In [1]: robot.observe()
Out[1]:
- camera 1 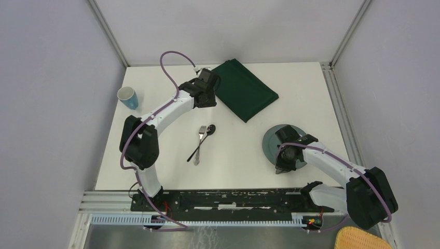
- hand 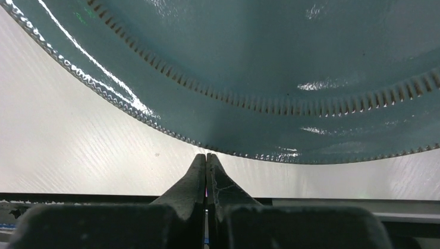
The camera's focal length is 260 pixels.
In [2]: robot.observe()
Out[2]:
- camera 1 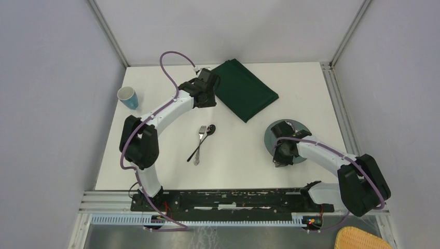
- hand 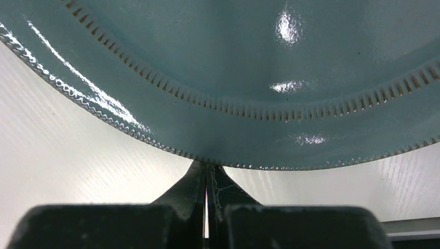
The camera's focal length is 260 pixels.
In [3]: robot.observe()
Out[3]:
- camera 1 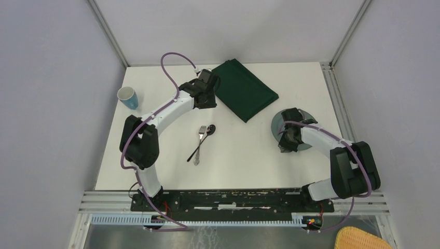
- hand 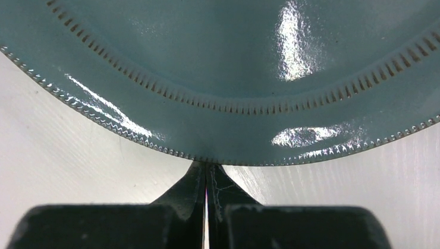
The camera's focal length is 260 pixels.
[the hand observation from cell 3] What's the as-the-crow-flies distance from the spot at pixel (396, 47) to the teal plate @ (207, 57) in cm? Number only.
7.5

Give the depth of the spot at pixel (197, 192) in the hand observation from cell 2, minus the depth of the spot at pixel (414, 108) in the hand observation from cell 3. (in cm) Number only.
-2.3

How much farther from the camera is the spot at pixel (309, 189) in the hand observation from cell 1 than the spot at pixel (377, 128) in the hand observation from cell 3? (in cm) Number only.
6.2

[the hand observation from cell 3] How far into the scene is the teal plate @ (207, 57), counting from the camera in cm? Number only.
10.9

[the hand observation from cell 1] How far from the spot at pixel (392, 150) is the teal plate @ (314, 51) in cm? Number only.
5.5

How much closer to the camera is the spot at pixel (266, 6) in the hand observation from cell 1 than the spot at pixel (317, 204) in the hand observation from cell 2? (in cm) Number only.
8.1

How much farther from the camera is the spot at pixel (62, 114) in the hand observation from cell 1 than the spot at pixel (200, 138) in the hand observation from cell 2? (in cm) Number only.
3.4

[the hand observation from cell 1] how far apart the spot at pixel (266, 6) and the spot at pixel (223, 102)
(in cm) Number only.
4.3

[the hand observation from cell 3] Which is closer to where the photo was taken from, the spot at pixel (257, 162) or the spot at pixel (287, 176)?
spot at pixel (257, 162)

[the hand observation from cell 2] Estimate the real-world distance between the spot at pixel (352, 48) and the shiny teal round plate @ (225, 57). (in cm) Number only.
5.0

